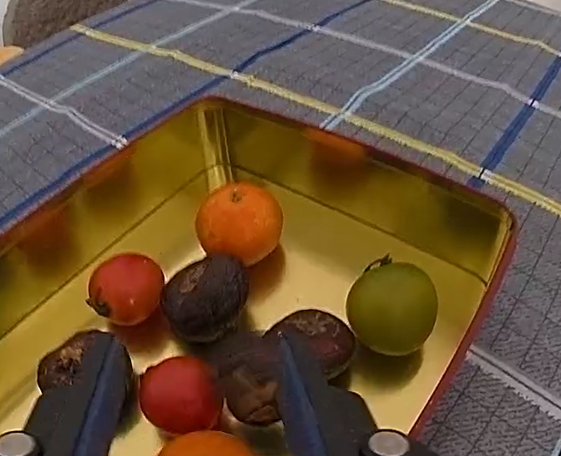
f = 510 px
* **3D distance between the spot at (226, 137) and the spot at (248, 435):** 160 mm.
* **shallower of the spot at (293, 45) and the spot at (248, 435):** The spot at (248, 435).
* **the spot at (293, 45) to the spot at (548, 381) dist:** 329 mm.
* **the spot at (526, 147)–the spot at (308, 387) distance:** 273 mm.
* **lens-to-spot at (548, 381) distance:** 191 mm.
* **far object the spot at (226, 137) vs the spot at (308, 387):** The spot at (226, 137).
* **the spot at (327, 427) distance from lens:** 82 mm.
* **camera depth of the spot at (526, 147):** 302 mm.
